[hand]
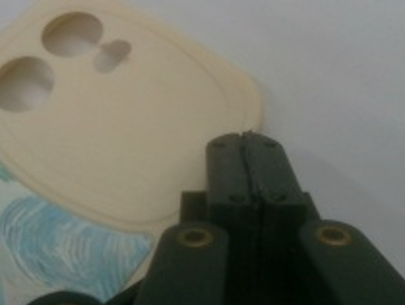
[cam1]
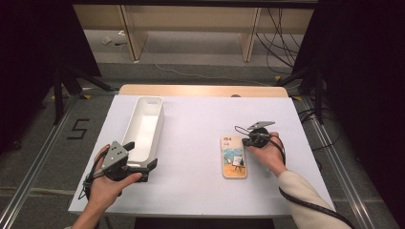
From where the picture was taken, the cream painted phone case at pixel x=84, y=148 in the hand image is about 9.3 centimetres away.
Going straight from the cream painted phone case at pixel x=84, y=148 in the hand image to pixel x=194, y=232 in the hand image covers 3.7 centimetres.
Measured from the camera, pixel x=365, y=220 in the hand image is 11.6 centimetres away.
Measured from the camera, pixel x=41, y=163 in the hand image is 9.2 centimetres away.
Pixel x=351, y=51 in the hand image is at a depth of 13.8 centimetres.
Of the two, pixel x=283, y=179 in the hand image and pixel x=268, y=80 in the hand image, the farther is pixel x=268, y=80 in the hand image.
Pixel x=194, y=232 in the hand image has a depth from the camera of 7.1 centimetres.
